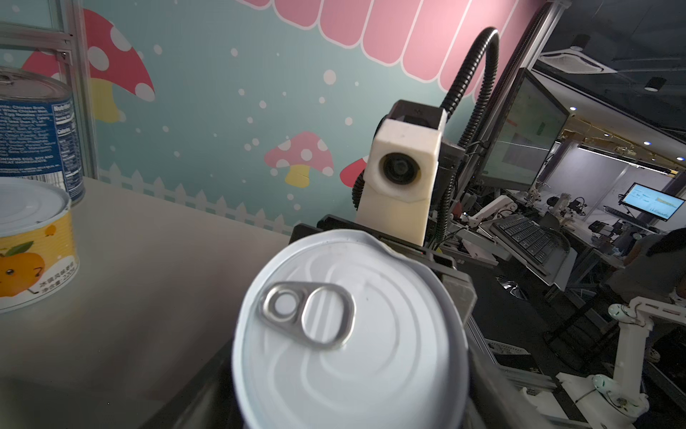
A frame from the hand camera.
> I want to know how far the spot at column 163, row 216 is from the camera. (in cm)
around 29.8 cm
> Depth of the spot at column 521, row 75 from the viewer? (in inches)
around 18.9 in
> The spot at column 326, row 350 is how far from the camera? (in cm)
around 7.3 cm
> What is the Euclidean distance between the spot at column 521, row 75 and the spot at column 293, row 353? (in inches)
around 24.4 in
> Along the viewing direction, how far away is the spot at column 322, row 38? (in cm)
around 56.7 cm
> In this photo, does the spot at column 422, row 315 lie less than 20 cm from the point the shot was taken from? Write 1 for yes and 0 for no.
1
